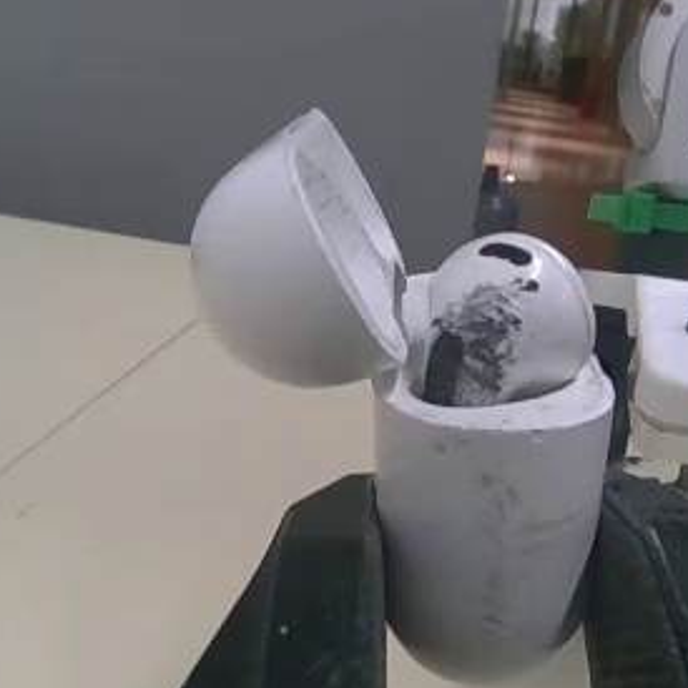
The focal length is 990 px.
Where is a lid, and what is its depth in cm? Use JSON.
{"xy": [297, 249], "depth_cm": 7.3}
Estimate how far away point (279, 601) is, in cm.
7.2
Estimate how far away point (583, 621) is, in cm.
8.7
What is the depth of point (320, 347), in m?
0.077
